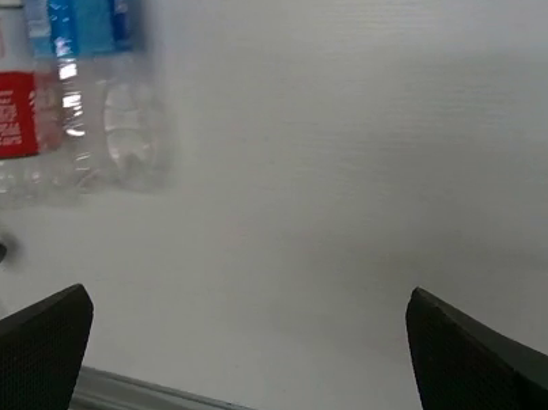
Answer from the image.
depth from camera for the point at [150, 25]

It's roughly 33.3 cm from the lens.

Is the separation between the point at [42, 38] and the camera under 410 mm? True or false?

True

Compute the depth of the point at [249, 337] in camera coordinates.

Looks like 38.2 cm.

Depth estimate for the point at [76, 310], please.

It's about 13.7 cm away.

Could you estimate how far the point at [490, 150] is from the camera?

It's 28.5 cm away.

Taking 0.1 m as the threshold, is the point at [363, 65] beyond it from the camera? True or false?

True

